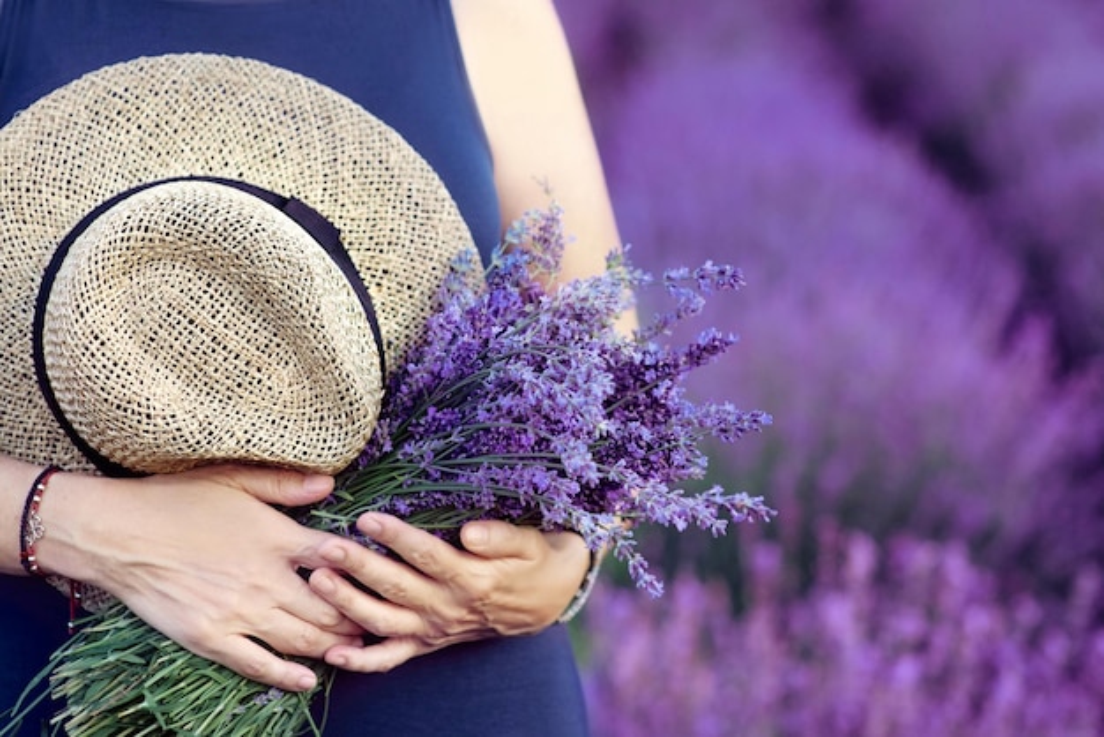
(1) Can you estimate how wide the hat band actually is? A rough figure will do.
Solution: The hat band: about 16 cm.
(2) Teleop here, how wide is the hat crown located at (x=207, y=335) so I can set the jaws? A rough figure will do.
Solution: It's about 17 cm across.
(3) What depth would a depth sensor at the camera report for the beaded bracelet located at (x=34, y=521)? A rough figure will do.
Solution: It's 109 cm away.
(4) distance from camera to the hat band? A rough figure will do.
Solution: Estimated at 104 cm.
